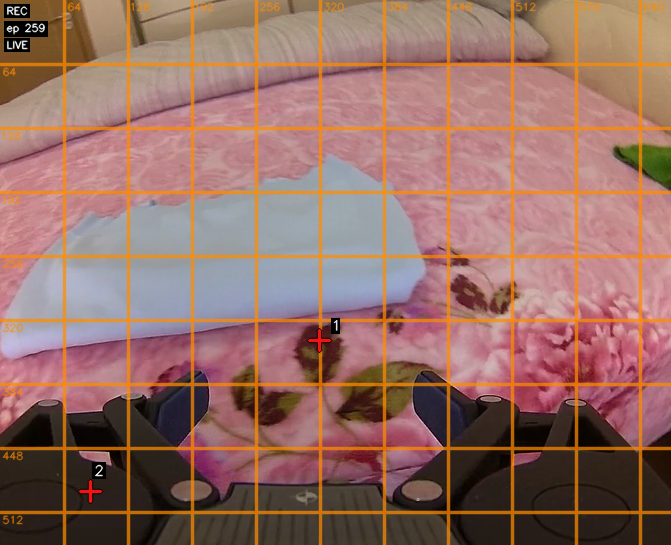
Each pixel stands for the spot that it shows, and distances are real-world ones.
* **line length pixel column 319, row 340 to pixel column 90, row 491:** 26.9cm.
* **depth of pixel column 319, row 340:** 31.4cm.
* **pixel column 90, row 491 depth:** 4.7cm.
